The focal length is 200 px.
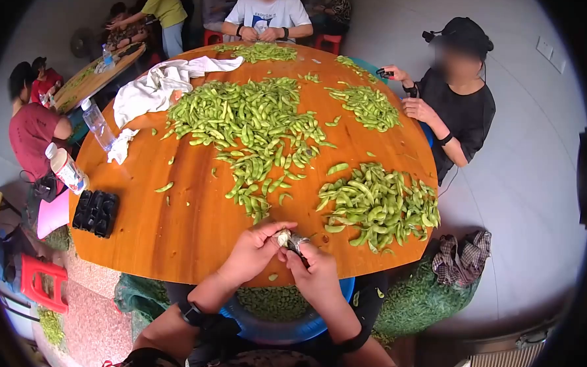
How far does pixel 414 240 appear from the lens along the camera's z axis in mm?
398

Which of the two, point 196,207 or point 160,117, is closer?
point 196,207

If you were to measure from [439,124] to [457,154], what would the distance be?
0.16m

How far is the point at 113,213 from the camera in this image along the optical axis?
0.32 meters

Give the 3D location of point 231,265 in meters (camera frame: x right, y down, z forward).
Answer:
(-0.092, 0.124, 0.276)

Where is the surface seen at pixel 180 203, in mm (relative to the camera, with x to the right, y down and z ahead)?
(-235, 44, 376)

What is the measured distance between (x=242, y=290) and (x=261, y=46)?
39.02 inches

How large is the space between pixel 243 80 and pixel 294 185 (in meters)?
0.46

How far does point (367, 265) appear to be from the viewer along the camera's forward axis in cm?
36.2

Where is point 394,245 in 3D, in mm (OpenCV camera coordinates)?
(220, 135, 386)

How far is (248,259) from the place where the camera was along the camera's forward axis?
0.29 m

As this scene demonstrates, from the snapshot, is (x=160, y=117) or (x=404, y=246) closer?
(x=404, y=246)

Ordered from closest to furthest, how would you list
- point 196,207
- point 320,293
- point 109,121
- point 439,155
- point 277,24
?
point 320,293
point 196,207
point 109,121
point 439,155
point 277,24

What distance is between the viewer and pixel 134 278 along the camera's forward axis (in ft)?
2.18

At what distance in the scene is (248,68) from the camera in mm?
708

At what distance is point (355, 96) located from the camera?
2.064ft

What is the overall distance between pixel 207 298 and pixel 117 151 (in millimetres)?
468

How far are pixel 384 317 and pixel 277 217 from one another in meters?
0.89

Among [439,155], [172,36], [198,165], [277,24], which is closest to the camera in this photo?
[198,165]

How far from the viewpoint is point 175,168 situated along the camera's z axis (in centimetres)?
41.8

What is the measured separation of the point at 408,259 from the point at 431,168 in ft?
1.08

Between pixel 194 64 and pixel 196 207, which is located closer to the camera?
pixel 196 207

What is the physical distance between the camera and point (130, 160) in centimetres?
41.8
